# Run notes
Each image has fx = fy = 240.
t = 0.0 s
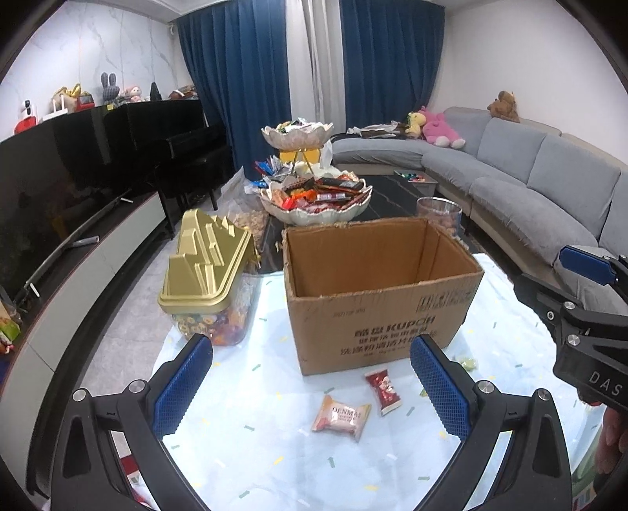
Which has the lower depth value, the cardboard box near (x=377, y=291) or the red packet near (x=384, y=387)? The cardboard box
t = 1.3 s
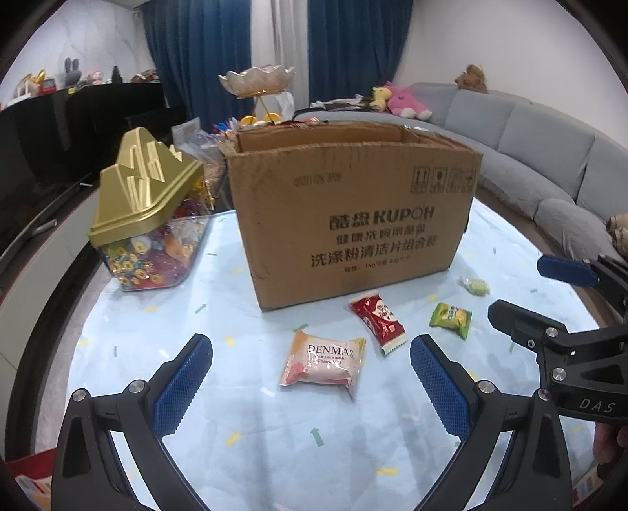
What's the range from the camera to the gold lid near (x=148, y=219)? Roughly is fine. 8 inches
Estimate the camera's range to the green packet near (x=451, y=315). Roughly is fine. 8 inches
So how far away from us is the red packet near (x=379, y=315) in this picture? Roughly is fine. 8 inches
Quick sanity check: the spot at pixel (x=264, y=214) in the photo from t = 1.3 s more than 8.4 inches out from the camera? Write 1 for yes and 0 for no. 0
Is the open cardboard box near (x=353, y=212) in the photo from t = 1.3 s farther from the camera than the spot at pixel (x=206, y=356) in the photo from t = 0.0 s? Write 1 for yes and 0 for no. 1
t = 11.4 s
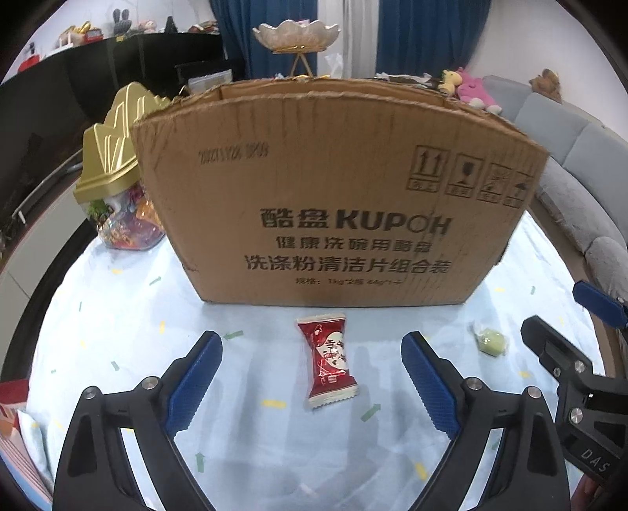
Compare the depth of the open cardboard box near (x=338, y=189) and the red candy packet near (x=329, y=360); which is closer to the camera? The open cardboard box
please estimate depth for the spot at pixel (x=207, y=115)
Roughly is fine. 3 inches
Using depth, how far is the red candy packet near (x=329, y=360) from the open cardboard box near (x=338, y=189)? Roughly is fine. 4 inches
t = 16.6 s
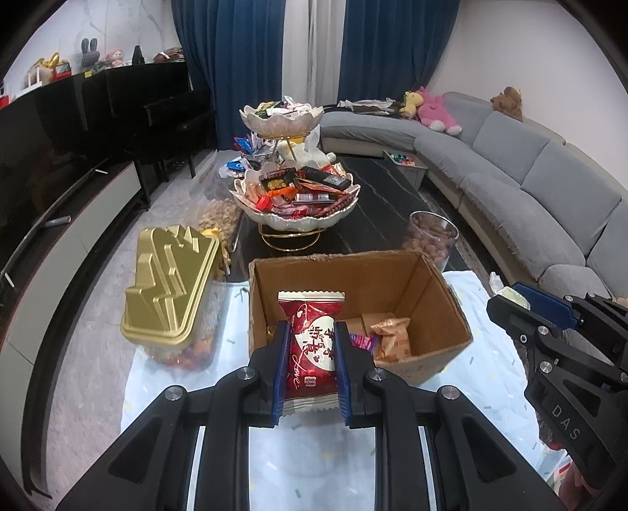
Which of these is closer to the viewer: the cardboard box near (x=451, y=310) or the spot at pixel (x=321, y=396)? The spot at pixel (x=321, y=396)
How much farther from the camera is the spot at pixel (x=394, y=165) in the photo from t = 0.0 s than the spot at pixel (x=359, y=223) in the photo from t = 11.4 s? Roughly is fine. 65 inches
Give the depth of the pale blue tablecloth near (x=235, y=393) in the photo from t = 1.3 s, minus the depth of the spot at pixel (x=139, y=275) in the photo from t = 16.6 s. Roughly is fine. -3 inches
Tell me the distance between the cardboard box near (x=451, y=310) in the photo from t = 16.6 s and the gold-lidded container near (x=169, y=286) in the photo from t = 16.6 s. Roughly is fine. 14 inches
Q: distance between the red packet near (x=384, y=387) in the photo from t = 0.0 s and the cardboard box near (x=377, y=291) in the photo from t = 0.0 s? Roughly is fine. 6 inches
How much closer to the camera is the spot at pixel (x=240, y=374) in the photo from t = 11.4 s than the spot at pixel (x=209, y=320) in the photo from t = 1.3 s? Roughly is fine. 3 inches
